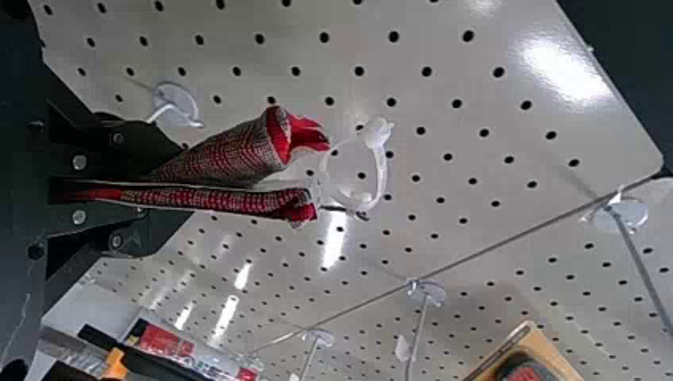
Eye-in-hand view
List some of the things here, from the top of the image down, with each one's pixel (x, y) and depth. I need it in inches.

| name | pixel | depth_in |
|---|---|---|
| metal pegboard hook | [173, 105] | 9.9 |
| metal pegboard hook | [634, 213] | 9.5 |
| metal pegboard hook | [427, 292] | 13.5 |
| metal pegboard hook | [318, 337] | 17.5 |
| red product package | [156, 340] | 12.3 |

